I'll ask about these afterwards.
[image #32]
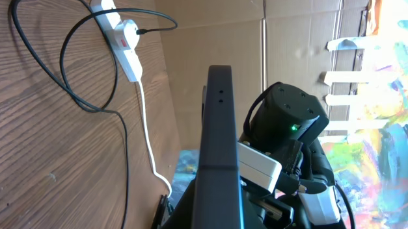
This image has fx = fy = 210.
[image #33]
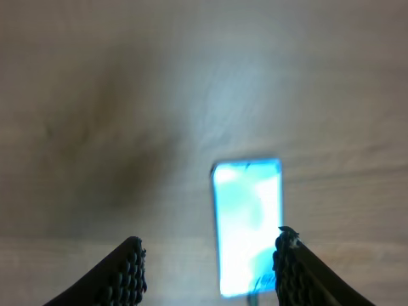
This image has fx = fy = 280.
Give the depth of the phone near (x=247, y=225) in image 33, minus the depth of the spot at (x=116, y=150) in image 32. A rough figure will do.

-15 centimeters

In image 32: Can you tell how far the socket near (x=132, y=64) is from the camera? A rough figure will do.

about 53 centimeters

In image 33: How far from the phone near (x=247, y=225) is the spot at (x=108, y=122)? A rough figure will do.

about 18 centimeters

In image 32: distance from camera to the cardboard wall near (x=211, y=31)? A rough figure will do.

about 91 centimeters

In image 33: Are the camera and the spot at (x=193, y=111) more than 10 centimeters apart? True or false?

true

